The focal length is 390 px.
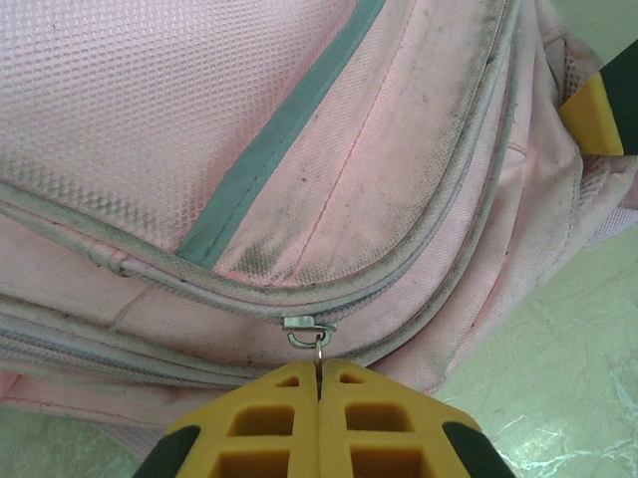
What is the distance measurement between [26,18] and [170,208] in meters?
0.04

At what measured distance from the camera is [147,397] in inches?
4.55

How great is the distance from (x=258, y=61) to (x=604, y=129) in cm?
14.7

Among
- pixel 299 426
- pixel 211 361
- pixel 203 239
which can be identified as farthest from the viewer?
pixel 211 361

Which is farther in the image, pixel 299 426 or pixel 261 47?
pixel 261 47

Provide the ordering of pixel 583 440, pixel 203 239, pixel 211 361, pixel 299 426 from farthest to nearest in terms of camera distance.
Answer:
1. pixel 583 440
2. pixel 211 361
3. pixel 203 239
4. pixel 299 426

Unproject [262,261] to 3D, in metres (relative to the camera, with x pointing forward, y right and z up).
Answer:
(0.095, -0.013, -0.006)

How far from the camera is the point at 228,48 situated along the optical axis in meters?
0.09

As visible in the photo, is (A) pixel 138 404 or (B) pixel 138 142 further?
(A) pixel 138 404

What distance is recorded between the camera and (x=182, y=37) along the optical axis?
8.4cm

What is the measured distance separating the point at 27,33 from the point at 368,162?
0.08 metres

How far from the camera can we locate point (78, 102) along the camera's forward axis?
0.248ft

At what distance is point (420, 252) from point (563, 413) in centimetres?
13.4

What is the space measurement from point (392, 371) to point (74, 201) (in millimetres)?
100

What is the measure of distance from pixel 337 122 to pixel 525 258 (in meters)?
0.09

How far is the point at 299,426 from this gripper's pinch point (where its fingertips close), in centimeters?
3.0

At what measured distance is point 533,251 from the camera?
141mm

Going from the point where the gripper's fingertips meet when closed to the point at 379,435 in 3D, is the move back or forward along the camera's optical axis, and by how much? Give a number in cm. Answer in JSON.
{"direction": "back", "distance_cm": 3.3}

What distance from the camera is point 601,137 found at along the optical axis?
15.9cm

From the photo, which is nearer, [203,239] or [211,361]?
[203,239]

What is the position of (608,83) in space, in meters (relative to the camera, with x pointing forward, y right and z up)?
(0.154, 0.118, 0.061)

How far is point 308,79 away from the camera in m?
0.10

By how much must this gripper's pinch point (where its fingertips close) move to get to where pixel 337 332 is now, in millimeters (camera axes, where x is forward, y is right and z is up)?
(17, 6, 7)

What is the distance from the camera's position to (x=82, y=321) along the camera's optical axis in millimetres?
95

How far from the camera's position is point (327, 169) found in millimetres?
104

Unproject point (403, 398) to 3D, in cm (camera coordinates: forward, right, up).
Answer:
(7.1, 1.6, -3.0)

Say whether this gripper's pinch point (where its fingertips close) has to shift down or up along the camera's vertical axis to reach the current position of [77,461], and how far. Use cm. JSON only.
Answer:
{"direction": "down", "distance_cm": 5.6}
